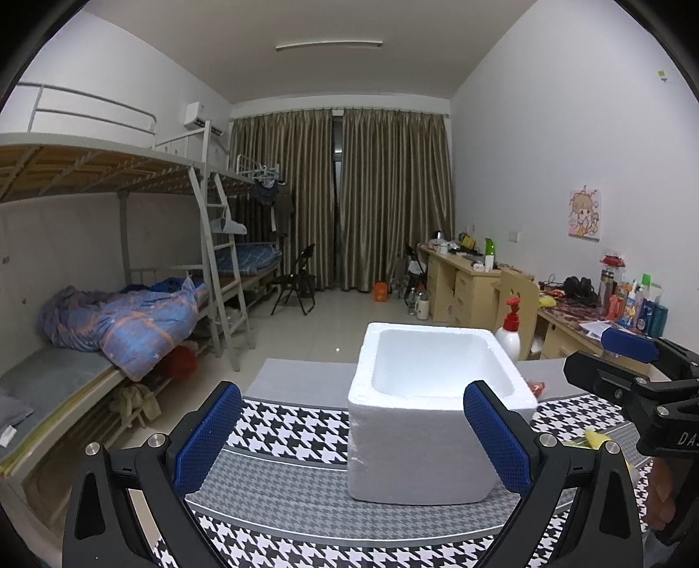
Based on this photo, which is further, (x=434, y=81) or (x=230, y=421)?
(x=434, y=81)

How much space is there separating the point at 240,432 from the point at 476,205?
315.8 cm

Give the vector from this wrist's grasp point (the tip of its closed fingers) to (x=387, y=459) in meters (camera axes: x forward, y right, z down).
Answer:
(0.087, 0.033, 0.107)

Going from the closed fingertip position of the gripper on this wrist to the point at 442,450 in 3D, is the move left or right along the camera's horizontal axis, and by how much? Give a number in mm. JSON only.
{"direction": "right", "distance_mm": 81}

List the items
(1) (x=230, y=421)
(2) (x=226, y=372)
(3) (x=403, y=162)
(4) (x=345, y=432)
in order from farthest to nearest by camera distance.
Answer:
(3) (x=403, y=162) → (2) (x=226, y=372) → (4) (x=345, y=432) → (1) (x=230, y=421)

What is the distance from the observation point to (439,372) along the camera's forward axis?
350 mm

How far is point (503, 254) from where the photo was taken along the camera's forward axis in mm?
2186

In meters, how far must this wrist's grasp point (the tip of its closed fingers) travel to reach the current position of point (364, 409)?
0.087

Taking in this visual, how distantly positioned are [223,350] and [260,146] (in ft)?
9.711

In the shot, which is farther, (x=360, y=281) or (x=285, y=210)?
(x=360, y=281)

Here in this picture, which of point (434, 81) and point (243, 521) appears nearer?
point (243, 521)

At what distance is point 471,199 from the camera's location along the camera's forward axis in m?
2.836

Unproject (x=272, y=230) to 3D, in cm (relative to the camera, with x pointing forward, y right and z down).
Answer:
(323.4, -99.7, -94.4)

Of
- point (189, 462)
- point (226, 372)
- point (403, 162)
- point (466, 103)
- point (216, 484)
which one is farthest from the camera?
point (403, 162)

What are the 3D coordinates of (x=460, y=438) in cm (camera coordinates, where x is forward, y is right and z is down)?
(19.7, 9.3, 11.5)

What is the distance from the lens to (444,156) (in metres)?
3.236

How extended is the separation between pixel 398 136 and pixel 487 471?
12.891 feet

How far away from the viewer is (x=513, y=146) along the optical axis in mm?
1735

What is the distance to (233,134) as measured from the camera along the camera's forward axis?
3191 mm

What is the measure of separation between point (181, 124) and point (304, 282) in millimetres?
2536

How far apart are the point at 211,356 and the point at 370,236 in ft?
8.380

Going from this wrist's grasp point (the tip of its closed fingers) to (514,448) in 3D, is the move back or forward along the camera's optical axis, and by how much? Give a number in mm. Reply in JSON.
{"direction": "back", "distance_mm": 67}

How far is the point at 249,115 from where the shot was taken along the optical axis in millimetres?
3095

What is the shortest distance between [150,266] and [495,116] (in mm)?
3701

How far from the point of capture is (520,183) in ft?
5.783

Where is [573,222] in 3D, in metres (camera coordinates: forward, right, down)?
(1.197, 1.389, -0.517)

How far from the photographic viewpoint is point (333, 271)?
12.664 ft
